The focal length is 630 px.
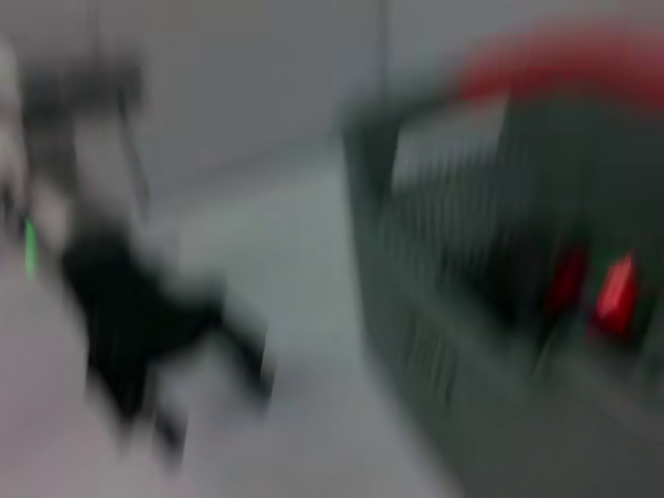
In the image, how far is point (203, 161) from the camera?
0.87 meters

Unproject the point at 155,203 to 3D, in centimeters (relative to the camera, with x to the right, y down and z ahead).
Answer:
(-25.1, -6.6, 86.7)

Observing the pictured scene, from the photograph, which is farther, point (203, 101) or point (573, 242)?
point (203, 101)

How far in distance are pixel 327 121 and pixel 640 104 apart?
474mm

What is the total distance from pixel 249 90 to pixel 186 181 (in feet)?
0.50

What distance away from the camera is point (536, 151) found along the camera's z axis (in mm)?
608

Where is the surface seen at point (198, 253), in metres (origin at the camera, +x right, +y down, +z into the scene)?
(-0.201, 0.002, 0.908)

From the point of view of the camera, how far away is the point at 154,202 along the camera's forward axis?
2.840 feet

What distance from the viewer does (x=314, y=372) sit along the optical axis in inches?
25.42

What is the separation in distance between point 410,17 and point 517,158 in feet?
0.92

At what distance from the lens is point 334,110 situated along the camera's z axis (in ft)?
3.00

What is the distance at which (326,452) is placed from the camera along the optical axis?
55.2cm

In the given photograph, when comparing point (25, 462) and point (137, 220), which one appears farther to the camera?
point (137, 220)

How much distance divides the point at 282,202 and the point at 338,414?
1.404ft

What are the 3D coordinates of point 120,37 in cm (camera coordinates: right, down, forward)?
(-26.1, -25.8, 76.2)

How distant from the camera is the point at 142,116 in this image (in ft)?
2.66

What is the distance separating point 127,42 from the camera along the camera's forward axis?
0.77 metres

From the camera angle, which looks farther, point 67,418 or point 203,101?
point 203,101

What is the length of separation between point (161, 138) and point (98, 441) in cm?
40.4

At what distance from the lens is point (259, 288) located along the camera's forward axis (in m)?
0.80

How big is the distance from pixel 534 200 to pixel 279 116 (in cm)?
40.4
